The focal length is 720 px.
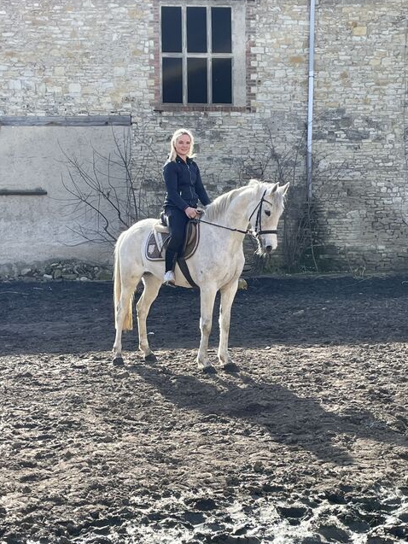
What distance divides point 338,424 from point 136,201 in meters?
10.6

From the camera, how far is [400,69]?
1603 cm

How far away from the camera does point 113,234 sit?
16.0 metres

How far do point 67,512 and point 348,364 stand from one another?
4.52m

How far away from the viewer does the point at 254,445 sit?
5525 millimetres

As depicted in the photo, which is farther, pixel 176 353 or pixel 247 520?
pixel 176 353

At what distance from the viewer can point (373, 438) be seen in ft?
18.6

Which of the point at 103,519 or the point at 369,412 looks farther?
the point at 369,412

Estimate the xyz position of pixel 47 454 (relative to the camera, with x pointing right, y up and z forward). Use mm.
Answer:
(-1165, -1358, 5329)

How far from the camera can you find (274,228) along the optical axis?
731 cm

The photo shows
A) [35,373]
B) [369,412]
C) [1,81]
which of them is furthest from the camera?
[1,81]

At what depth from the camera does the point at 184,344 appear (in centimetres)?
935

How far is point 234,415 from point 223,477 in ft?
4.79

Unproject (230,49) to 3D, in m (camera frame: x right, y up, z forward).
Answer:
(0.59, 4.91, 15.76)

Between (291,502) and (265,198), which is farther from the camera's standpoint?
(265,198)

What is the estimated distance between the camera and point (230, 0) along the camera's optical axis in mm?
15629

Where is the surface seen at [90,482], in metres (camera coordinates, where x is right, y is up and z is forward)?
(-0.75, -1.40, 4.77)

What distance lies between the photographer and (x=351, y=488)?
470 centimetres

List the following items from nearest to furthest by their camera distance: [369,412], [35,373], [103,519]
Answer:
[103,519]
[369,412]
[35,373]

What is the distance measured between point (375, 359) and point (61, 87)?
33.3ft

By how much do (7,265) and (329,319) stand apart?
26.5 feet

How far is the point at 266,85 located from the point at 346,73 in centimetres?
181

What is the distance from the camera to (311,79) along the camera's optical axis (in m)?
15.8
